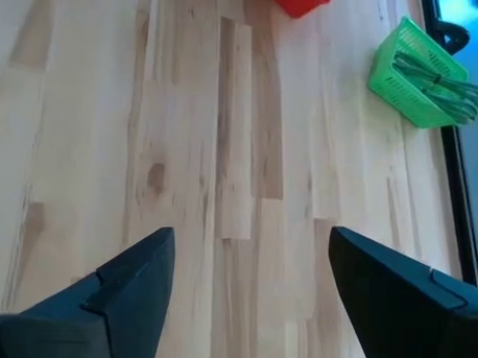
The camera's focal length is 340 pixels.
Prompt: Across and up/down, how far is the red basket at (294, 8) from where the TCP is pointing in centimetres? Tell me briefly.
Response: Move the gripper 8.4 centimetres to the right and 11.7 centimetres up.

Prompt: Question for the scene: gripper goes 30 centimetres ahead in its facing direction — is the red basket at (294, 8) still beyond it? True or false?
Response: true

